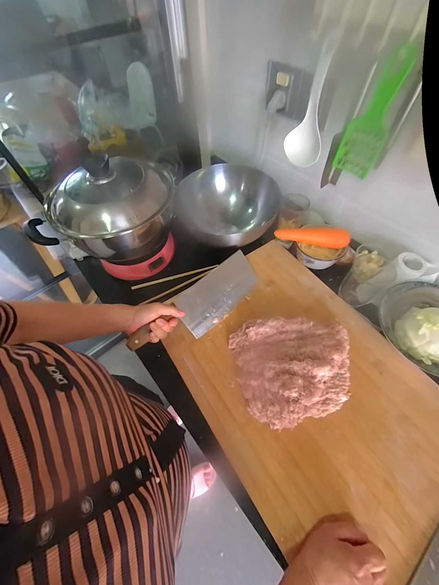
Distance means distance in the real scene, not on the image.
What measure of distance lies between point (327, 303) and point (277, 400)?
0.249m

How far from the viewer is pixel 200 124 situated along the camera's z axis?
2.487ft

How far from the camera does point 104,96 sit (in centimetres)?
95.2

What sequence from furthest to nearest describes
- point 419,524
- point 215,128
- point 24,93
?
point 24,93, point 215,128, point 419,524

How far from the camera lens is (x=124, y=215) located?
0.451 metres

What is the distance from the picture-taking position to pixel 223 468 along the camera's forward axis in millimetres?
412

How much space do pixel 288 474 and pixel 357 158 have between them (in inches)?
21.77

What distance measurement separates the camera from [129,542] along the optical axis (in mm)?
181

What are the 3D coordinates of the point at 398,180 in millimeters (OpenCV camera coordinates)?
(339, -212, 447)

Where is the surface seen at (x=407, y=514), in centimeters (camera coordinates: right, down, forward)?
(28.0, 33.1, 35.2)

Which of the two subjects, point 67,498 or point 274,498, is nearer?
point 67,498

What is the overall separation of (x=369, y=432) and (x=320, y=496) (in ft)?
0.438

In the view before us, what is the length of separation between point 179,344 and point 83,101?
1.016 meters

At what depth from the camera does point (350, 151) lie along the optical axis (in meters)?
0.415

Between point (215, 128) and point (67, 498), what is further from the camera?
point (215, 128)

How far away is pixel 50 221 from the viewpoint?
0.444 meters

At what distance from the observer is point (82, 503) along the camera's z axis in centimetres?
16.9

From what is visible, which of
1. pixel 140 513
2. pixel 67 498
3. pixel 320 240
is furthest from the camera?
pixel 320 240

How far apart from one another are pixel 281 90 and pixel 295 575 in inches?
33.02

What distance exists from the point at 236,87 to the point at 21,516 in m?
0.837

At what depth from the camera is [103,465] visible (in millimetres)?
204

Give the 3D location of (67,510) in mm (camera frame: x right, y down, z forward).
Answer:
(-103, 148, 159)
